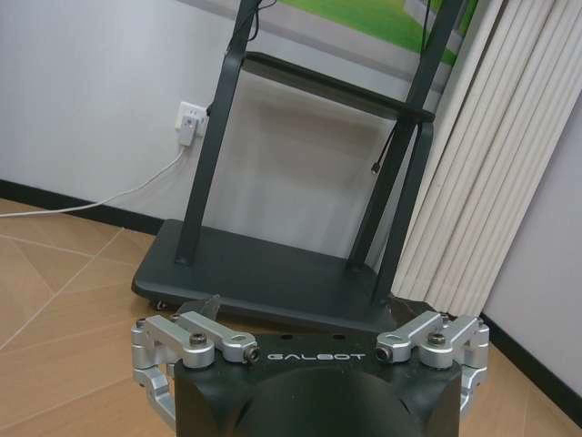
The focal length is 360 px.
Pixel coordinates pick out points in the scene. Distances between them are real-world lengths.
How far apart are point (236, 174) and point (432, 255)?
2.203 feet

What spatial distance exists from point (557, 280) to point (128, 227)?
1.29 m

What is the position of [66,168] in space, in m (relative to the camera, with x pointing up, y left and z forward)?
(0.160, 0.673, 1.083)

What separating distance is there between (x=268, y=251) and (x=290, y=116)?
0.42 metres

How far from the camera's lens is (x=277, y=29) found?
102.6 centimetres

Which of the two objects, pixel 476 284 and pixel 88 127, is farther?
pixel 476 284

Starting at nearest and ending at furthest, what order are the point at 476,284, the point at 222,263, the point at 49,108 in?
1. the point at 222,263
2. the point at 49,108
3. the point at 476,284

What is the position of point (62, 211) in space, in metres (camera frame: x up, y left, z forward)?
(0.029, 0.691, 1.089)

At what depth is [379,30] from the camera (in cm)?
105.2

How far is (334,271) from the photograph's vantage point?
108.9cm

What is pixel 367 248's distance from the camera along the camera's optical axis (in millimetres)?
1120

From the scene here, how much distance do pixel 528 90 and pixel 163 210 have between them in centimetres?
115.1

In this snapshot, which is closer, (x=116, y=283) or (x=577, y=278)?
(x=116, y=283)

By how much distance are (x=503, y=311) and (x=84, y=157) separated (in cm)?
140.9

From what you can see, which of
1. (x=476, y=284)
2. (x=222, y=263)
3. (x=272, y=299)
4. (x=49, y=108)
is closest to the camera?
(x=272, y=299)

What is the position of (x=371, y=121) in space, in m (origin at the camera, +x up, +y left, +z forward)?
(0.317, -0.272, 1.130)

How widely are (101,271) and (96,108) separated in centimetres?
49.6

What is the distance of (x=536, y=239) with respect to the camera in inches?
42.68

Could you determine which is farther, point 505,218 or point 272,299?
point 505,218

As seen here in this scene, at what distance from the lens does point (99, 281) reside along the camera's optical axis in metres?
0.83

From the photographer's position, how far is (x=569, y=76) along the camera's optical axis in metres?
1.00

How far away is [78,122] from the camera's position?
3.435 ft

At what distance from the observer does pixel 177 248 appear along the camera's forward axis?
83.6cm
